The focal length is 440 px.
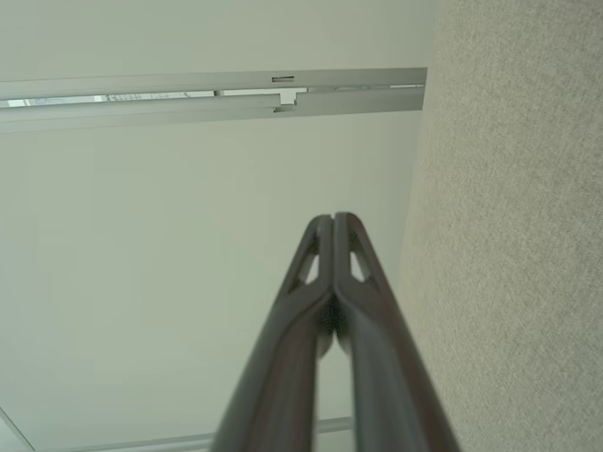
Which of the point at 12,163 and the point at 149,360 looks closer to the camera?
the point at 12,163

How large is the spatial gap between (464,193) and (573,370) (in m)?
0.130

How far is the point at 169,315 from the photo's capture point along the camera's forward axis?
0.788 metres

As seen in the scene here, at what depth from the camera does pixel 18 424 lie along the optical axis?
3.134 ft

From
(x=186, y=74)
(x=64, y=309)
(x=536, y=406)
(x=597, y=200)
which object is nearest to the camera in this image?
(x=597, y=200)

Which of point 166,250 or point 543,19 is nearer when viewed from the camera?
point 543,19

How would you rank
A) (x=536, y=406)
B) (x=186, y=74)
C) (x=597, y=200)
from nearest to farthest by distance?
(x=597, y=200) → (x=536, y=406) → (x=186, y=74)

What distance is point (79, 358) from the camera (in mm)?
825

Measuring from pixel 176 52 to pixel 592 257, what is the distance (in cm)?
54.6

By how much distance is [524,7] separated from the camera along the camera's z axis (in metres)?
0.205

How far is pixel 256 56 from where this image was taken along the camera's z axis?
0.592 metres

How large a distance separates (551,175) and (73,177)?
62.5 cm

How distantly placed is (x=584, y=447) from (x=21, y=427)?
3.629ft

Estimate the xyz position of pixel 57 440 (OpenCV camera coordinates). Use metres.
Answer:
(-0.529, 0.464, 0.988)

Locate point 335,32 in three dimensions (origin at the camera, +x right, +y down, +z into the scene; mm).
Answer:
(47, -269, 582)

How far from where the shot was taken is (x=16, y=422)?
3.129 feet

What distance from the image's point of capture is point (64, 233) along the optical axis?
677 millimetres

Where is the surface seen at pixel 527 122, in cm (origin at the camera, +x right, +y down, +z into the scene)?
(11.3, -5.2, 21.0)

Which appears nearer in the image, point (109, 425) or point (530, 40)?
point (530, 40)

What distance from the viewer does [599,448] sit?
7.10 inches

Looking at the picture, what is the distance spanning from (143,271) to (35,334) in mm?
240

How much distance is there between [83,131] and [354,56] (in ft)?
1.290

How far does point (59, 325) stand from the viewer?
77.7cm
